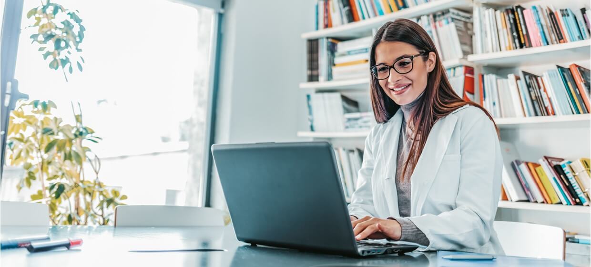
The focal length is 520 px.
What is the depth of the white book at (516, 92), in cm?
221.7
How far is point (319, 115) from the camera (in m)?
3.100
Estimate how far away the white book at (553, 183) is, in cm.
209.8
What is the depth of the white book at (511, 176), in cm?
220.9
